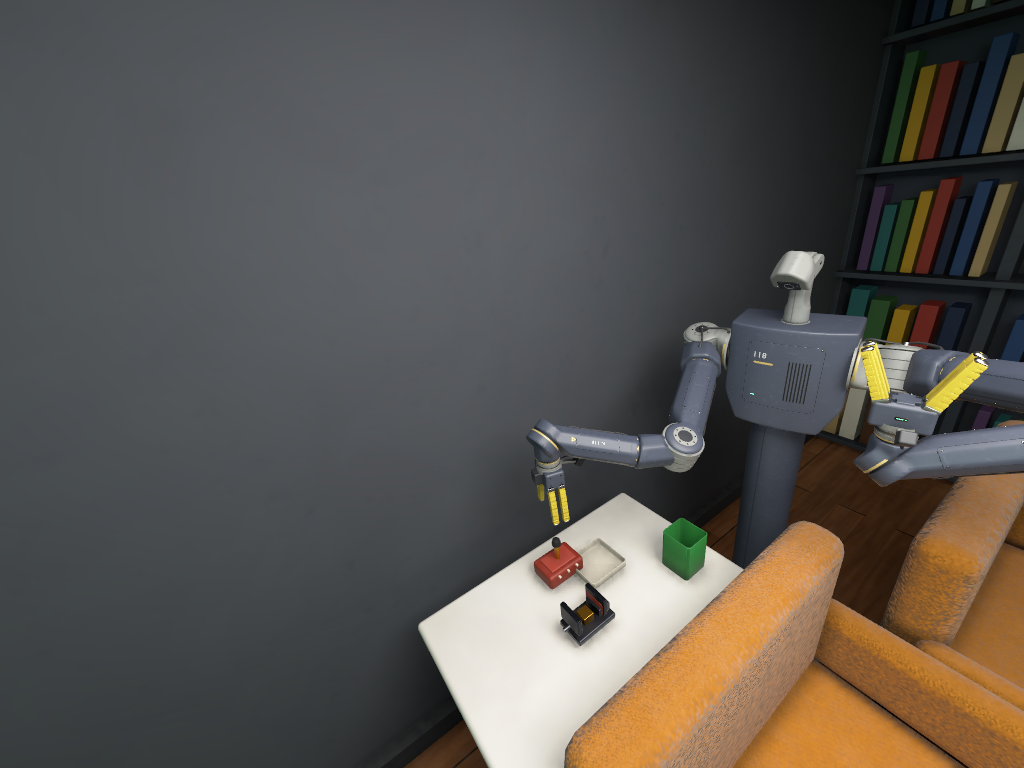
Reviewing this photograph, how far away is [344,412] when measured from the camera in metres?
1.031

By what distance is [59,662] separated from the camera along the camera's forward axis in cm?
84.8

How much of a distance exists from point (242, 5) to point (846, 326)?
1489 millimetres

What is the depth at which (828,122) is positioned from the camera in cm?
191.0

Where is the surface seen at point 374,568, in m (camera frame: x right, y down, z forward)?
(-0.405, 0.543, 1.214)

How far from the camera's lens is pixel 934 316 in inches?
84.88

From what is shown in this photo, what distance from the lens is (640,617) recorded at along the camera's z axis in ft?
3.647

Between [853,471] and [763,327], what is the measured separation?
208.6 cm

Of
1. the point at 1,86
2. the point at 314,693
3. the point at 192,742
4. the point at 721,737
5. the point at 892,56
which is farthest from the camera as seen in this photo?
the point at 892,56

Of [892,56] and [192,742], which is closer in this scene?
[192,742]

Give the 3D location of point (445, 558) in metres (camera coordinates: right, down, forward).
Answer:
(-0.219, 0.574, 1.358)

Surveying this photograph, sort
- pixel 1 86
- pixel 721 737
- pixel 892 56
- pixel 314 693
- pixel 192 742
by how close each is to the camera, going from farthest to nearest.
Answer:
pixel 892 56, pixel 314 693, pixel 192 742, pixel 721 737, pixel 1 86

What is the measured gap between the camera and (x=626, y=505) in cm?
149.8

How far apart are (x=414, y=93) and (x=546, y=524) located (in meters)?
1.416

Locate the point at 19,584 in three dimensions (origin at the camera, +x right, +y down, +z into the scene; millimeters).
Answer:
(-929, 378, 778)

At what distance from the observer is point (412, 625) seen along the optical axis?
136.1 cm

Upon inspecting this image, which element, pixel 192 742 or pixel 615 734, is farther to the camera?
pixel 192 742

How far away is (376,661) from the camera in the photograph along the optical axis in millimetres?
1319

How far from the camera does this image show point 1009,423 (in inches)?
53.37

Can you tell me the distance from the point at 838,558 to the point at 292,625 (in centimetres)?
142.1

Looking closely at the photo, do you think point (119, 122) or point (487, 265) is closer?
point (119, 122)

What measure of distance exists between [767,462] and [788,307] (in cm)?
49.7

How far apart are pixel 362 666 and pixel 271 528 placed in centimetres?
61.3
